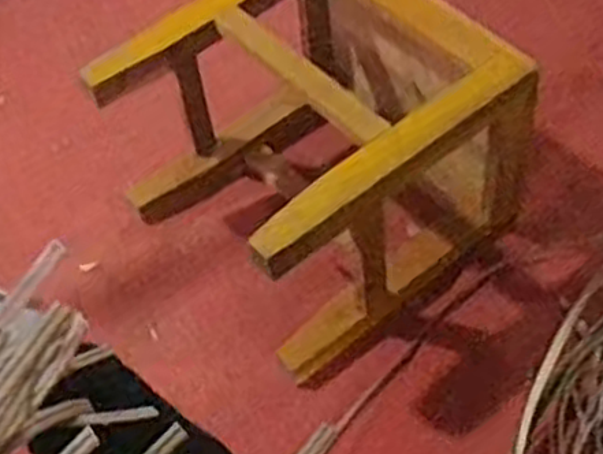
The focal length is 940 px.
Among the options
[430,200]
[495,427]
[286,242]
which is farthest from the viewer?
[430,200]

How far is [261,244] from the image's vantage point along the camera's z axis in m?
0.671

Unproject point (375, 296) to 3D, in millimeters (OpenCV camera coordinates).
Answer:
(66, 62, 842)

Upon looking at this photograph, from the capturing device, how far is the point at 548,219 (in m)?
0.886

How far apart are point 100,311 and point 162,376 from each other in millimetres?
88

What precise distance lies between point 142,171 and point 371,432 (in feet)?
1.222

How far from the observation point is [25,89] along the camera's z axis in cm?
110.0

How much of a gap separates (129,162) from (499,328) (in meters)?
0.419

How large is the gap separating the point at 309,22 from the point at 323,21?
0.60 inches

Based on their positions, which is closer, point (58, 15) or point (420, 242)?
point (420, 242)

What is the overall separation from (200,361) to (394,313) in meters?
0.182

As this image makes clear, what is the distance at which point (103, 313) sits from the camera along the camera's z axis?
875mm

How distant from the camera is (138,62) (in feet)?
2.689

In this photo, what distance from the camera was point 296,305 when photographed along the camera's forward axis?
86.8cm

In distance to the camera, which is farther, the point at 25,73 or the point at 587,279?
the point at 25,73

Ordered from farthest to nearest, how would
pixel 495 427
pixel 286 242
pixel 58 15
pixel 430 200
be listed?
pixel 58 15 → pixel 430 200 → pixel 495 427 → pixel 286 242

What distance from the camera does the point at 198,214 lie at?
93.7 centimetres

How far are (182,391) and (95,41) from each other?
492mm

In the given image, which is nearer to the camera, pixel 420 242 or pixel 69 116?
pixel 420 242

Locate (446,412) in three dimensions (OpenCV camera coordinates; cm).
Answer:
(12.3, 15.8, 80.2)

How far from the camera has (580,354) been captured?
80.4 cm

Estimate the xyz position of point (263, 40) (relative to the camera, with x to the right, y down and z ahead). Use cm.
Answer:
(-3.2, -15.6, 78.6)

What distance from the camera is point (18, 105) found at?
1.087 m
